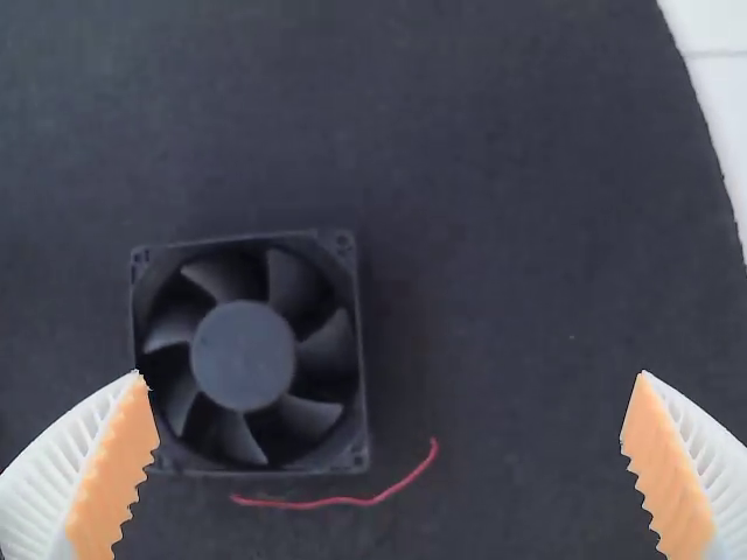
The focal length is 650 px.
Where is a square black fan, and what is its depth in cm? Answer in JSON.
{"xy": [246, 351], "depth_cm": 23.7}
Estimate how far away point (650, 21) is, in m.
0.276
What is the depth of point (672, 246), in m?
0.264
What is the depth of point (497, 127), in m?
0.272
